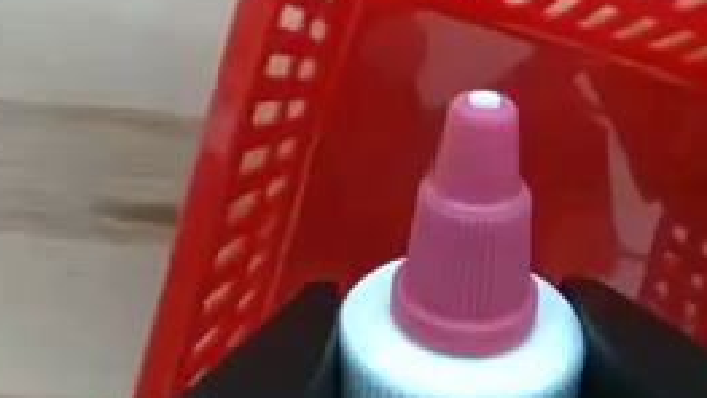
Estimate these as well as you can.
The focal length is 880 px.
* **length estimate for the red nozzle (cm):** 3
